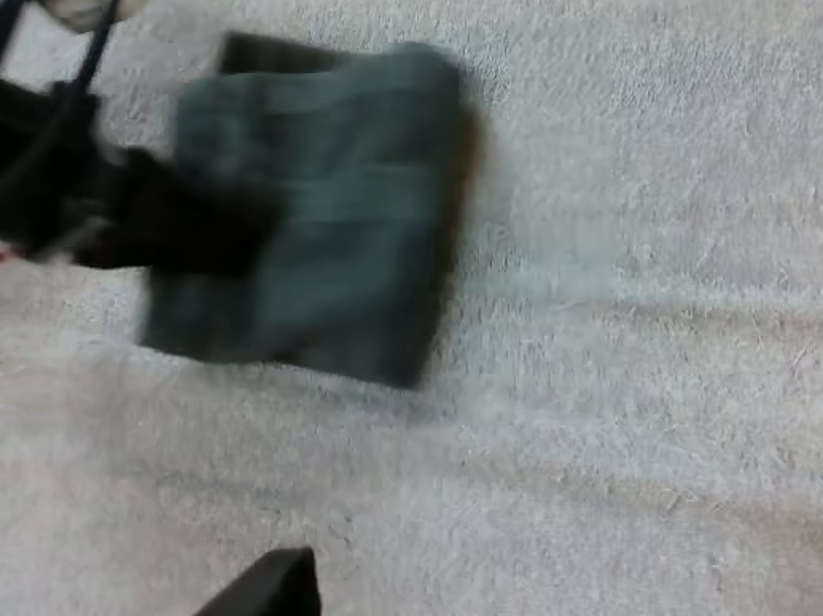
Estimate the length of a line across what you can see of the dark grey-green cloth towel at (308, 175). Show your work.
Real size: about 13.5 cm
Opposite edges: (284, 360), (322, 71)
Size in the image = sqrt((322 - 284)^2 + (360 - 71)^2) = 291 px
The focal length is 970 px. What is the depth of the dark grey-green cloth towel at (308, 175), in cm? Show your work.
Depth = focal length * real size / size in the image = 970 * 13.5 / 291 = 45.0 cm
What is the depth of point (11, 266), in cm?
53.3
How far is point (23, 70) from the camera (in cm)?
56.9
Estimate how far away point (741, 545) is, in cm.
34.7
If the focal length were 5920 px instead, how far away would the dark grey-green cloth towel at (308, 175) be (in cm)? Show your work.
Depth = focal length * real size / size in the image = 5920 * 13.5 / 291 = 274.6 cm
